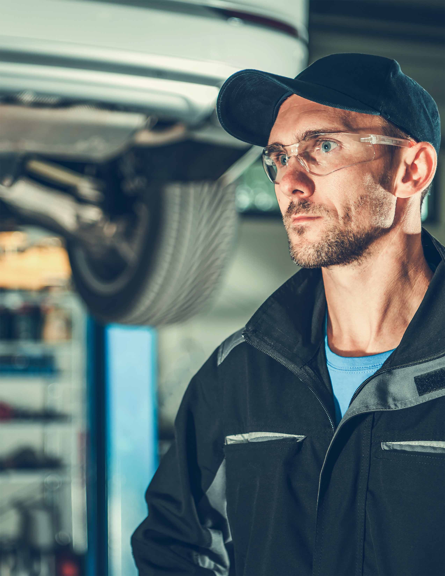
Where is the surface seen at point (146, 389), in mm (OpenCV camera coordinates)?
(-344, 457, 2898)

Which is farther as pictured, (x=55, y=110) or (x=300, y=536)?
(x=55, y=110)

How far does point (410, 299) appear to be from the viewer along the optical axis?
77 cm

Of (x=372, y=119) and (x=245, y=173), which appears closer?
(x=372, y=119)

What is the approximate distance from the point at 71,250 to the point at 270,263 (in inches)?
114

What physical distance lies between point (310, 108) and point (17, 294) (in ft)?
11.8

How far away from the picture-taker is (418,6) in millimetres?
4484

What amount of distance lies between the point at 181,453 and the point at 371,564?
292 millimetres

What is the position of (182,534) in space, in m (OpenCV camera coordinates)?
(-0.05, 0.33, 0.87)

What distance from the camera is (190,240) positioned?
165 cm

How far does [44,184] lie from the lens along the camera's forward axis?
1.93 meters

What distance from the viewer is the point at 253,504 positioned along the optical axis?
80cm

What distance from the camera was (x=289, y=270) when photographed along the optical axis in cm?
500

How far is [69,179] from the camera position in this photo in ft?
6.17

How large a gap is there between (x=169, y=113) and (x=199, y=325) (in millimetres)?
3675

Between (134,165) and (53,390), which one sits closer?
(134,165)

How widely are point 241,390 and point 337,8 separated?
172 inches

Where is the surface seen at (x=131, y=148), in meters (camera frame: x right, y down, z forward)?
(-0.22, -0.34, 1.58)

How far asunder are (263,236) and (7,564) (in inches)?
111

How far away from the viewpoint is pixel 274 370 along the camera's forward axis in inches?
32.3

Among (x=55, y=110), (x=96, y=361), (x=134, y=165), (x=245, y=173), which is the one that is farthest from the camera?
(x=245, y=173)

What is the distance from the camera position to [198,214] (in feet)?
5.34

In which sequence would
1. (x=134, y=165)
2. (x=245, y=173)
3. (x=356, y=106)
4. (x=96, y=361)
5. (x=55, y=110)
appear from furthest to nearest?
(x=245, y=173)
(x=96, y=361)
(x=134, y=165)
(x=55, y=110)
(x=356, y=106)
